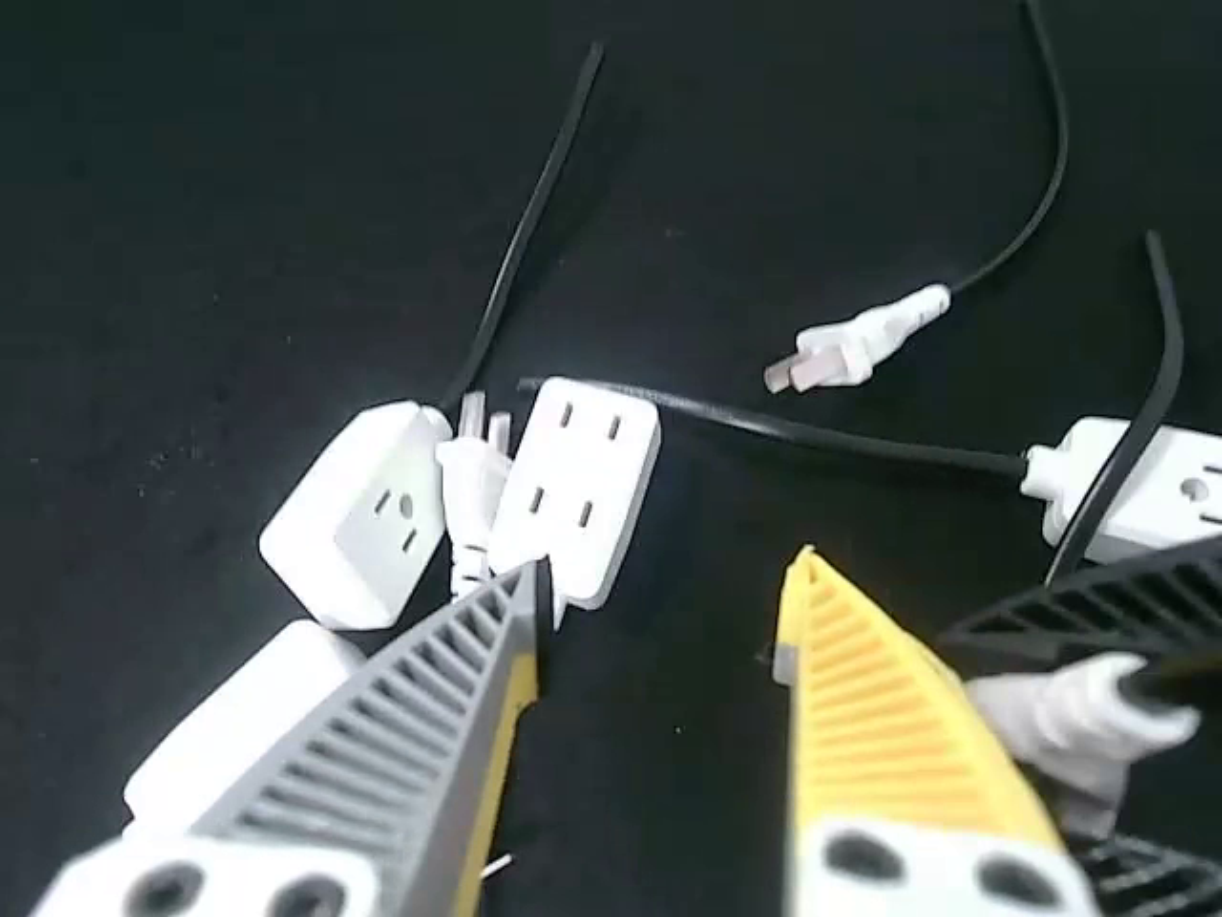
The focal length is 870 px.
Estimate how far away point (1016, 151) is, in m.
0.259
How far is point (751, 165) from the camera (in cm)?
26.3
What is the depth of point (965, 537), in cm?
20.7
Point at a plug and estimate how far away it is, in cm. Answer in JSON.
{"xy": [466, 478], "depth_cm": 20.4}
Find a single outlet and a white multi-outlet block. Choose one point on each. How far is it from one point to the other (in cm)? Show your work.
Single outlet: pixel (354, 533), depth ≈ 18.3 cm
White multi-outlet block: pixel (575, 478), depth ≈ 20.0 cm
Gap in the image plane ≈ 4.8 cm
Depth gap = 20.0 - 18.3 = 1.7 cm
Straight-line distance = √(gap in the image plane² + depth gap²) = √(4.8² + 1.7²) = 5.1 cm
